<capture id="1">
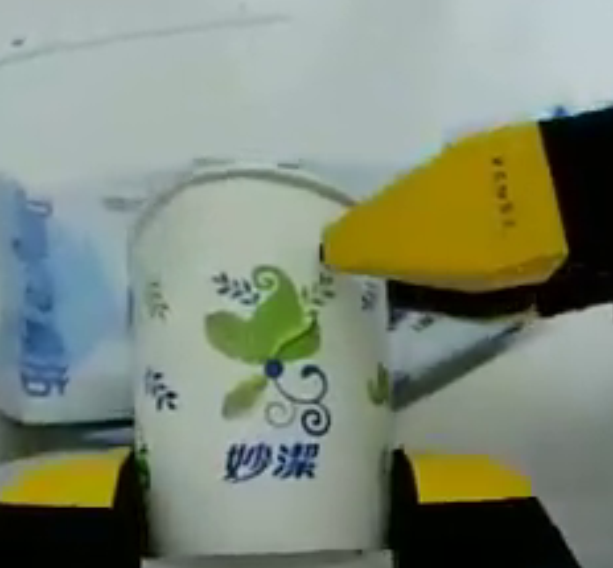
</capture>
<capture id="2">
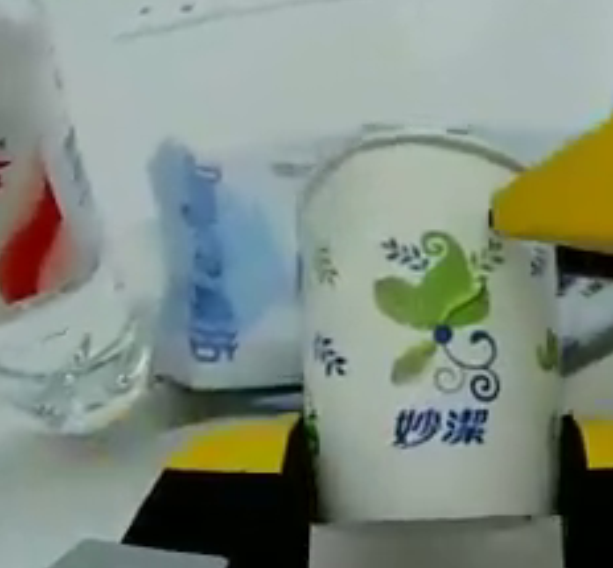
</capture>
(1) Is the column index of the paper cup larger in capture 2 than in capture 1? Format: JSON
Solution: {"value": "yes"}
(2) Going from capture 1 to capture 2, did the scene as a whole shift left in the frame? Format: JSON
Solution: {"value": "no"}
